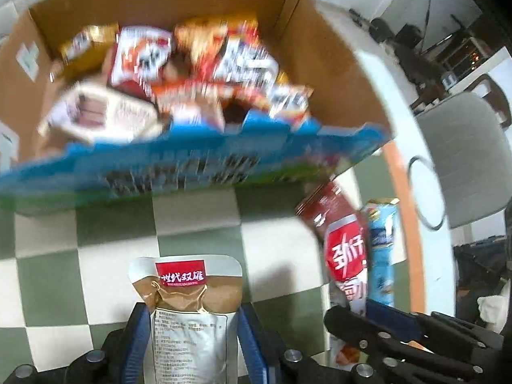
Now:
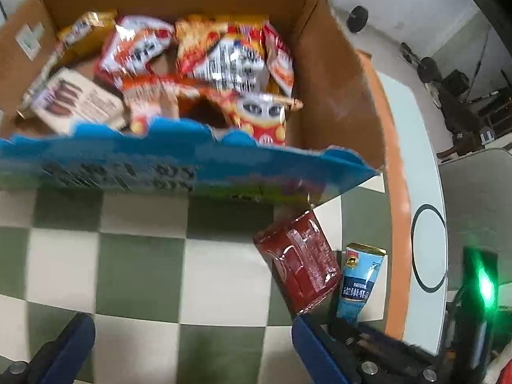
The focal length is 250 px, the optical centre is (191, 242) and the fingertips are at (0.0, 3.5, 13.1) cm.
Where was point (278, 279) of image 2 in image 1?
[322, 242]
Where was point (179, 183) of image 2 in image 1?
[237, 173]
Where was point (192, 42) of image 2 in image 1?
[200, 46]
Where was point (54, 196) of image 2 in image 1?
[97, 212]
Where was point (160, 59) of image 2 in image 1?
[167, 66]
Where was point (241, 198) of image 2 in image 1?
[281, 180]
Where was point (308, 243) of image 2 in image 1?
[338, 207]
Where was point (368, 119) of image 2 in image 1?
[371, 95]
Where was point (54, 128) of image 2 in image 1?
[91, 141]
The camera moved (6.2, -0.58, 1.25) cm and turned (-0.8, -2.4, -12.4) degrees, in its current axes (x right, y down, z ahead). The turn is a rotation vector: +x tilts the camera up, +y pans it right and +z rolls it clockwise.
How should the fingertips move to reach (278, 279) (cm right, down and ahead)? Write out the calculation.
Match in image 1: (322, 242)
Lens distortion: too large to triangulate
Estimated depth: about 21.2 cm
Right of the camera: about 7.7 cm
Down from the camera: about 3.3 cm
Offset = (right, down, depth) - fingertips = (7.7, 3.3, 21.2) - (0.0, 3.5, 13.1) = (7.7, -0.2, 8.1) cm
Between the fingers? no
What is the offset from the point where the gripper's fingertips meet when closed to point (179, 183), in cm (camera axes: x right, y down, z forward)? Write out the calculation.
Match in image 1: (237, 173)
Lens distortion: small
Without the rotation = (237, 173) rotated by (0.8, 2.4, 12.4) degrees = (262, 181)
Parallax in x = 262 - 179 = 83 px
Pixels from centre = 262 - 191 = 71 px
Depth = (focal length * move right - pixels from centre * move ahead) / parallax = (250 * 6.2 - 71 * 1.25) / 83 = (1550 - 88.75) / 83 = 1461.25 / 83 = 17.6 cm
Right of the camera: about -0.9 cm
Down from the camera: about -4.3 cm
Offset = (right, down, depth) - fingertips = (-0.9, -4.3, 17.6) - (0.0, 3.5, 13.1) = (-0.9, -7.8, 4.5) cm
Between the fingers? no
